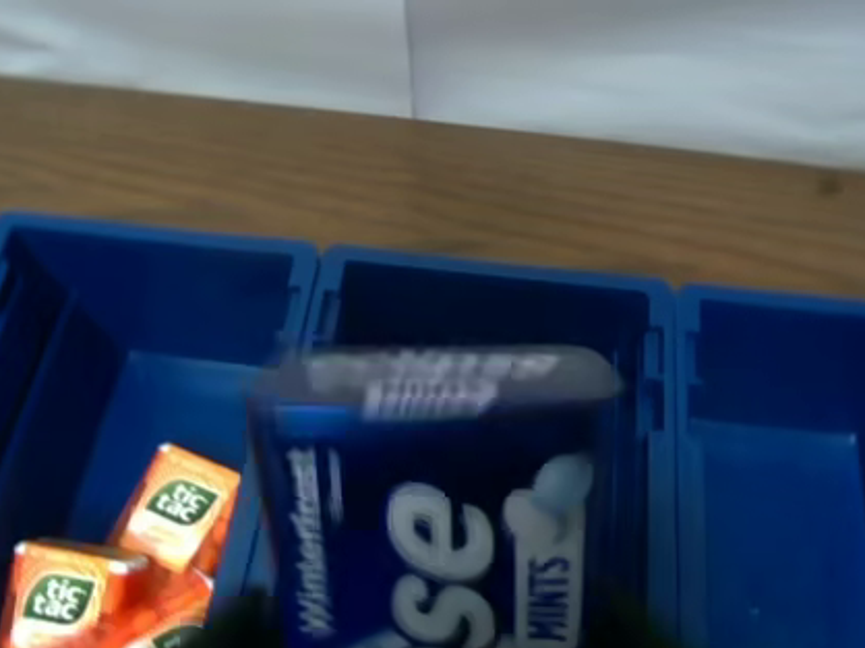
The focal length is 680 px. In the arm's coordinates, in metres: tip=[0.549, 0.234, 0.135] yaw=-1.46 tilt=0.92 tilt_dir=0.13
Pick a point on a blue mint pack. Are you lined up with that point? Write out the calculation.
Blue mint pack: pixel (435, 560)
Spot straight below the gripper: (443, 587)
Offset right in the picture ~ 0.000 m
Offset up in the picture ~ 0.000 m
Picture right, in the arm's axes = (cos(yaw), sin(yaw)) = (cos(-1.46), sin(-1.46)) = (0.111, -0.994)
Picture up, in the arm's axes = (-sin(yaw), cos(yaw)) = (0.994, 0.111)
Move = offset right * picture right + offset up * picture up = 0.000 * (0.111, -0.994) + 0.000 * (0.994, 0.111) = (0.000, 0.000) m
New position = tip + move = (0.549, 0.234) + (0.000, 0.000) = (0.549, 0.234) m
Length of the move = sqrt(0.000**2 + 0.000**2) = 0.000 m
Lined up (within 0.02 m)? 0.000 < 0.02, so yes
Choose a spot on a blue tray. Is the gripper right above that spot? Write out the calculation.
Blue tray: pixel (158, 241)
Spot straight below the gripper: (443, 587)
Offset right in the picture ~ -0.088 m
Offset up in the picture ~ 0.104 m
Picture right, in the arm's axes = (cos(yaw), sin(yaw)) = (cos(-1.46), sin(-1.46)) = (0.111, -0.994)
Picture up, in the arm's axes = (-sin(yaw), cos(yaw)) = (0.994, 0.111)
Move = offset right * picture right + offset up * picture up = -0.088 * (0.111, -0.994) + 0.104 * (0.994, 0.111) = (0.094, 0.099) m
New position = tip + move = (0.549, 0.234) + (0.094, 0.099) = (0.643, 0.333) m
Length of the move = sqrt(0.094**2 + 0.099**2) = 0.137 m
Lined up (within 0.02 m)? 0.137 >= 0.02, so no
